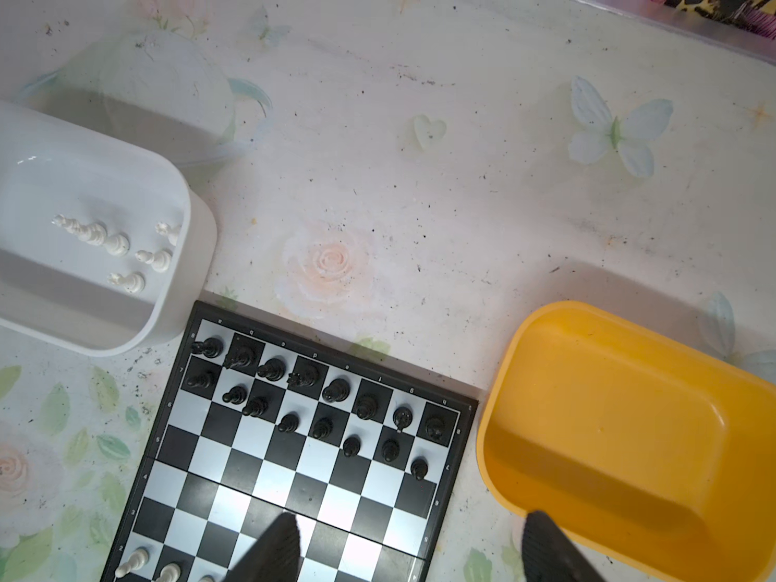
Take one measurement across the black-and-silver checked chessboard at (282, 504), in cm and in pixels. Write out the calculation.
Actual size ~ 27.9 cm
Edge pixels: (143, 457), (431, 556)
Size in pixels = sqrt((431 - 143)**2 + (556 - 457)**2) = 305 px
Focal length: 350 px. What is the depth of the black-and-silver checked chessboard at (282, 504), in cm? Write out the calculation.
Distance = focal length * actual size / size in pixels = 350 * 27.9 / 305 = 32.0 cm
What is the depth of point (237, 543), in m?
0.319
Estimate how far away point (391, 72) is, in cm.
36.0
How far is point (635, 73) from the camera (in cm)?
35.8
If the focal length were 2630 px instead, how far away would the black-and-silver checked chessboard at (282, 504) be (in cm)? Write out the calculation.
Distance = focal length * actual size / size in pixels = 2630 * 27.9 / 305 = 240.6 cm
